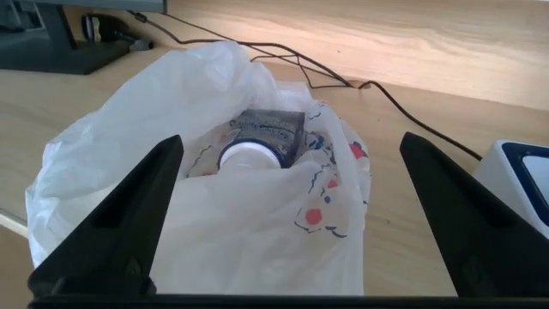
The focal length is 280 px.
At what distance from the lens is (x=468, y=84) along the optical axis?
512 millimetres

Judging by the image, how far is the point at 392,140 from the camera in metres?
0.376

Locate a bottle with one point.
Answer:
[257, 142]

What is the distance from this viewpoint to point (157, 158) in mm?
99

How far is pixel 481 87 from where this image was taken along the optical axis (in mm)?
507

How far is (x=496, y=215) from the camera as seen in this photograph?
0.077m

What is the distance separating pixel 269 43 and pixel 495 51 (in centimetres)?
40.8

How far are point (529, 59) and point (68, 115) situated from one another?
0.723 meters

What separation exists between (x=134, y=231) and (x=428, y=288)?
0.707 feet

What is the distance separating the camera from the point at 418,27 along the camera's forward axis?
49.5 centimetres

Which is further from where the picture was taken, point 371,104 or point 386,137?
point 371,104

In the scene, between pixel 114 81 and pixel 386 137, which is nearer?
pixel 386 137

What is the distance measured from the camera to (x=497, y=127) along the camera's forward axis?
1.402ft

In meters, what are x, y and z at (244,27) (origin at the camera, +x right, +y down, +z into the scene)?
(-0.061, -0.273, 0.601)

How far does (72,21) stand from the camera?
2.104 ft

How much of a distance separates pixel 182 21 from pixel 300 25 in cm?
28.0

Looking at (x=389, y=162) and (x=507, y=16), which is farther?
(x=507, y=16)

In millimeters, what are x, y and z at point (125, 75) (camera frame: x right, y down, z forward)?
(-279, -151, 530)
